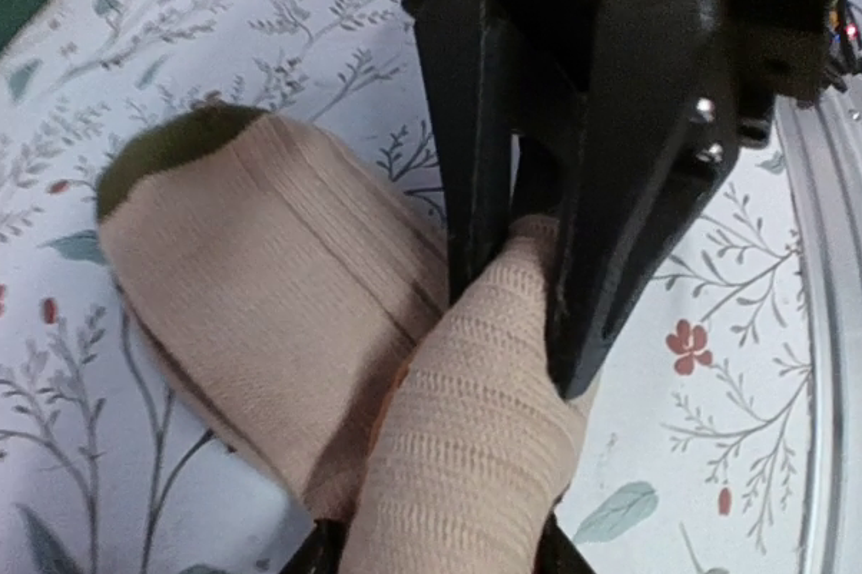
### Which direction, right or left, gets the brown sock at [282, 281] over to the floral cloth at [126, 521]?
left

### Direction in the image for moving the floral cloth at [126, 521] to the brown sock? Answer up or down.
up

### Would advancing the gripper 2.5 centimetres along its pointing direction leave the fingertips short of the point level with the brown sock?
yes

